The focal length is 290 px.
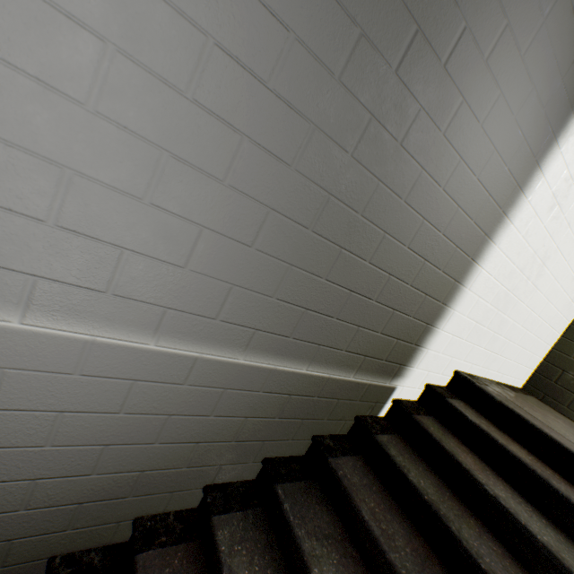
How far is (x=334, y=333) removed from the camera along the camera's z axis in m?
1.55

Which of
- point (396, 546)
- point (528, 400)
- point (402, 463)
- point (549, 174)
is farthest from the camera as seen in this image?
point (528, 400)

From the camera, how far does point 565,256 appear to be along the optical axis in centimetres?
249

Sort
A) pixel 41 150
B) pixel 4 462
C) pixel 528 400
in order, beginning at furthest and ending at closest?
pixel 528 400 → pixel 4 462 → pixel 41 150

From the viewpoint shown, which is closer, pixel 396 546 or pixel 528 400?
pixel 396 546

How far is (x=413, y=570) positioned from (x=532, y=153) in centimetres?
228

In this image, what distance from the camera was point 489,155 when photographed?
1523mm

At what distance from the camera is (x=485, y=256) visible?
1.92m

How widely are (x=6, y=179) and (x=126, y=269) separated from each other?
358 millimetres

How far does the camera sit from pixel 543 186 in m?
1.88

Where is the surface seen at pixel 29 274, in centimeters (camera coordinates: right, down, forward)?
(-76, -4, 84)

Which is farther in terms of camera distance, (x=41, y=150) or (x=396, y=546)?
(x=396, y=546)

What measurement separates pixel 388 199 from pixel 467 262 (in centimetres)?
89

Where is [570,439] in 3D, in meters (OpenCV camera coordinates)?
(2.07, 1.11, 2.09)

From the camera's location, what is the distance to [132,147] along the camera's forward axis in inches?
32.6

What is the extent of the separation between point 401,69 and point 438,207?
68 cm

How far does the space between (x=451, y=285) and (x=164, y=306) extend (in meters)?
1.73

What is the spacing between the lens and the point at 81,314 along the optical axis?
948mm

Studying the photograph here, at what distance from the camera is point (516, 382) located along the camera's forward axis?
3312mm

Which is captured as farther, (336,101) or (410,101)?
(410,101)

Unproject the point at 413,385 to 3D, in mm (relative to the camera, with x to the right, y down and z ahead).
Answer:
(966, 753, 2201)

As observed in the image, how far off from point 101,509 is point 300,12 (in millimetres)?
2125

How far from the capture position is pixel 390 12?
100 centimetres
